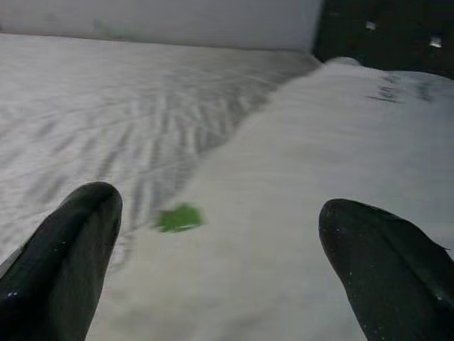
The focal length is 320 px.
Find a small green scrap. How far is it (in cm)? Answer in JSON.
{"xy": [185, 216], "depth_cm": 25.1}
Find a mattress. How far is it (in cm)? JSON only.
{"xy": [51, 115], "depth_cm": 67.6}
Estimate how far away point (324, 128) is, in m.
0.30
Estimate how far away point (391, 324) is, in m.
0.07
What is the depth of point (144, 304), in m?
0.21
